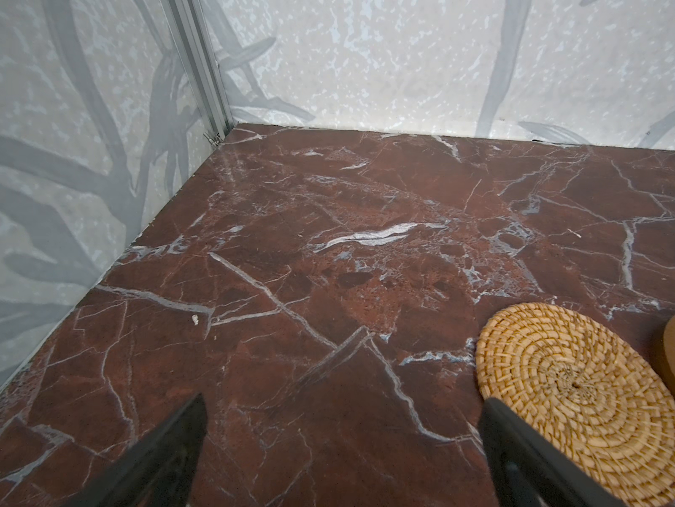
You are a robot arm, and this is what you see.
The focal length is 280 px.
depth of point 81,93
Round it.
0.27 m.
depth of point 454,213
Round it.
0.27 m.
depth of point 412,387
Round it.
0.17 m.
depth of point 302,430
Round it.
0.16 m.
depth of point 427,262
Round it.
0.24 m.
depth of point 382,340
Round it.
0.19 m.
